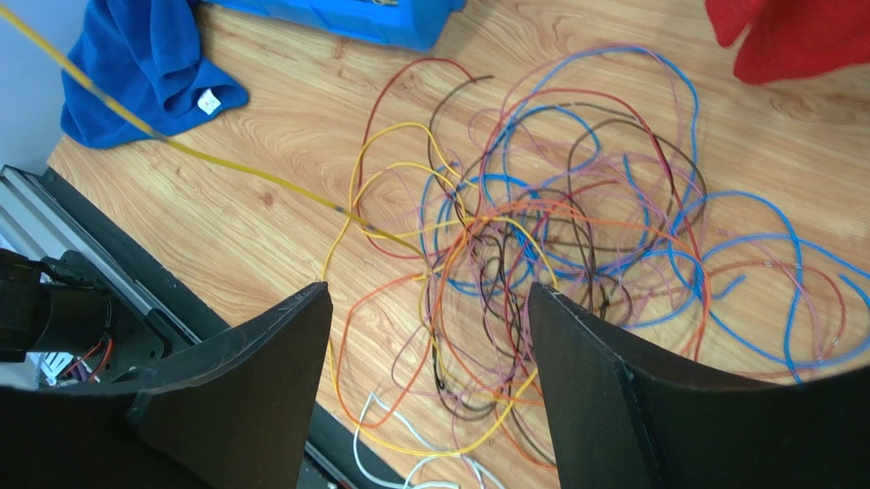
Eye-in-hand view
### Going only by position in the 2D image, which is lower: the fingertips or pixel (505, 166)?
the fingertips

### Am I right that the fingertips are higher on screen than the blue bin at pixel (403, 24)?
no

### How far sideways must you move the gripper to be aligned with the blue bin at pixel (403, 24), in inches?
left: 0.8

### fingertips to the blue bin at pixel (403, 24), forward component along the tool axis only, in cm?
27.0

